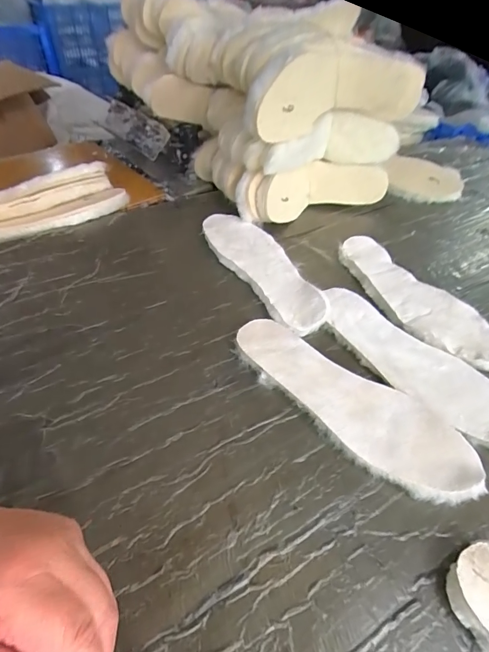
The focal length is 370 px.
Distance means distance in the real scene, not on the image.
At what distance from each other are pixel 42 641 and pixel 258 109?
1.683 feet

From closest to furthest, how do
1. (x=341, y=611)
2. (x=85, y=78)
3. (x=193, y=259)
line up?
(x=341, y=611)
(x=193, y=259)
(x=85, y=78)

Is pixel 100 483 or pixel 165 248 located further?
pixel 165 248

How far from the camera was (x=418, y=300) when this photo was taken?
0.50 meters

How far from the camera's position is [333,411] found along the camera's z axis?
380mm

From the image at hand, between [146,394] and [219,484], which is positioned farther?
[146,394]

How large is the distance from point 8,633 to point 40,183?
61.3 centimetres

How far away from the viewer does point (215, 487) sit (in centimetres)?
33.7

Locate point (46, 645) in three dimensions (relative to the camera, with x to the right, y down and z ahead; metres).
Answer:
(-0.085, 0.136, 0.160)

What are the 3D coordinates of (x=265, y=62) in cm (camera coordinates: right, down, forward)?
(2.8, -35.2, 50.1)

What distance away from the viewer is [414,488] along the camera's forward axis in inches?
13.10

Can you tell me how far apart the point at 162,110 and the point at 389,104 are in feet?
1.28

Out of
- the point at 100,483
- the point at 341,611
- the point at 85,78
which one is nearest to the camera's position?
the point at 341,611

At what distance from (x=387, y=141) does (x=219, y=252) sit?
0.34 metres

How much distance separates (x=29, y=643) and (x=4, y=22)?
235.8 centimetres

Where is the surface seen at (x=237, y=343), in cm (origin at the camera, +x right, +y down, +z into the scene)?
(-0.8, 2.0, 43.9)

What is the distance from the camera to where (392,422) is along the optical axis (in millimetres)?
377

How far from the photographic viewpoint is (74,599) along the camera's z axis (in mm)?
176

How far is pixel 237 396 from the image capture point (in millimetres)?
406

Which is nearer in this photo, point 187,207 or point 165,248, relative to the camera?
point 165,248

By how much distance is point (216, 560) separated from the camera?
0.972ft

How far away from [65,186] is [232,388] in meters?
0.45

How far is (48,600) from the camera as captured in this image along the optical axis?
0.17m
